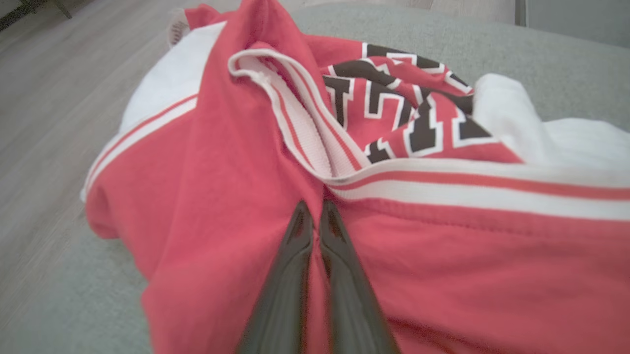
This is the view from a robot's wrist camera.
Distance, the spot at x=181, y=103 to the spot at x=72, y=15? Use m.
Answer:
About 1.600 meters apart.
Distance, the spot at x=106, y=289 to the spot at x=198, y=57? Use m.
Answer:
About 0.144 meters apart.
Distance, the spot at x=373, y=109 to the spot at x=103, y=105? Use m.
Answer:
About 0.958 meters apart.
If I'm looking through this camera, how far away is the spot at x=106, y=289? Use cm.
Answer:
About 12.4 centimeters from the camera.
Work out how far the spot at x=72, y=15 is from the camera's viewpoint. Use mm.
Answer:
Roughly 1041 millimeters from the viewpoint.
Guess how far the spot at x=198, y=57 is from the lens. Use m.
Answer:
0.147 meters or so.
